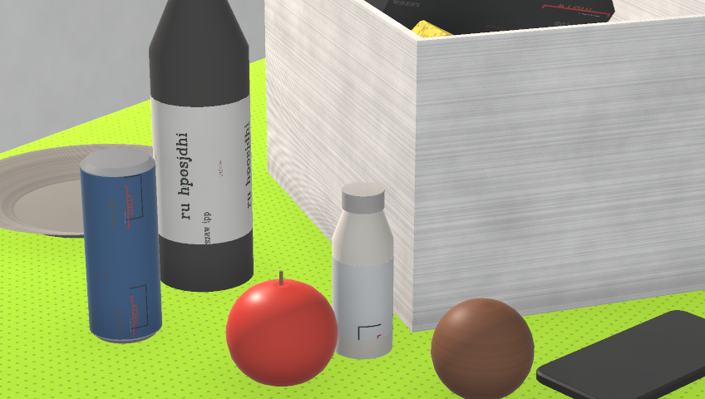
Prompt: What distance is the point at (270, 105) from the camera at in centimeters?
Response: About 147.4 cm.

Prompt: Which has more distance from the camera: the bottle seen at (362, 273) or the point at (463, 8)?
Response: The point at (463, 8).

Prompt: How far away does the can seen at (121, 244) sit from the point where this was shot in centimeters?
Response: About 112.4 cm.

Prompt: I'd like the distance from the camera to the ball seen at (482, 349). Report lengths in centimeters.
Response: About 103.2 cm.

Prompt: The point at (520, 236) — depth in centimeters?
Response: About 117.7 cm.

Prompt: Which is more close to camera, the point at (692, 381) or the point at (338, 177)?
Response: The point at (692, 381).

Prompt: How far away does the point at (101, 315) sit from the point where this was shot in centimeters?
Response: About 114.7 cm.

